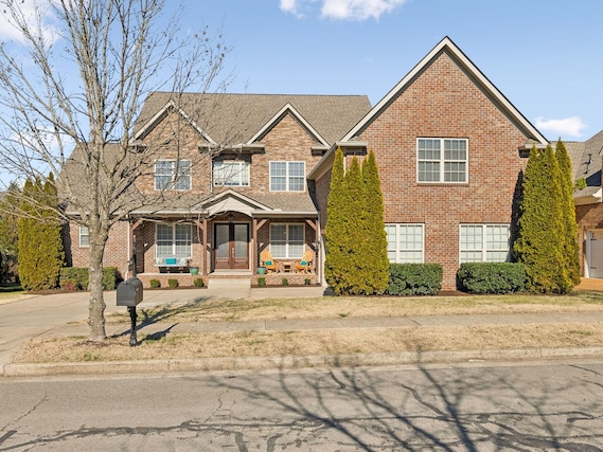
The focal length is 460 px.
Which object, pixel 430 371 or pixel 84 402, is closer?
pixel 84 402

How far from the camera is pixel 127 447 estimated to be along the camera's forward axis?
4.59m

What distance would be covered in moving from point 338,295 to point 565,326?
712cm

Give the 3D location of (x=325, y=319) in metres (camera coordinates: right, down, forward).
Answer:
(0.59, 2.28, 11.28)

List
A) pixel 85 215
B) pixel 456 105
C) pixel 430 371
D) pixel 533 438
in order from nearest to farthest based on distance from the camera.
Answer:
1. pixel 533 438
2. pixel 430 371
3. pixel 85 215
4. pixel 456 105

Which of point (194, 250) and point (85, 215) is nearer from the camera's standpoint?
point (85, 215)

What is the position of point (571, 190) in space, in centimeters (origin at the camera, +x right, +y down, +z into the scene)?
(939, -125, 1633)

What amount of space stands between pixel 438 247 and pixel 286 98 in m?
13.7

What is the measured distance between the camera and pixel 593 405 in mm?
5807

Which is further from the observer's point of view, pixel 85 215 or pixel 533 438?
pixel 85 215

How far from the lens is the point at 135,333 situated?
27.6ft

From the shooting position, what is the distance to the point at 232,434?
4.91 m

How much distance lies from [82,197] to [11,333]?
3.38 m

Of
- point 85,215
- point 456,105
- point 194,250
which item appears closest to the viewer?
point 85,215

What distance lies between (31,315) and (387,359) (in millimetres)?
10062

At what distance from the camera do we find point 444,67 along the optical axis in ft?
55.0

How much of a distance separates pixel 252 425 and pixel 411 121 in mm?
13768

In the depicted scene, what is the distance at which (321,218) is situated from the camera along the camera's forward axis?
66.7ft

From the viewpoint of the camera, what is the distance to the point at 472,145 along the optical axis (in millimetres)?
16999

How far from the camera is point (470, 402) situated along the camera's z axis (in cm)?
590

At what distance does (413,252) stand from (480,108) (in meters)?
5.78

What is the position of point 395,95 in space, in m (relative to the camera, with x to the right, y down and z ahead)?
(3.36, -4.66, 16.58)

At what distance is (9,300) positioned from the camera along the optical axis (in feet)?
53.4
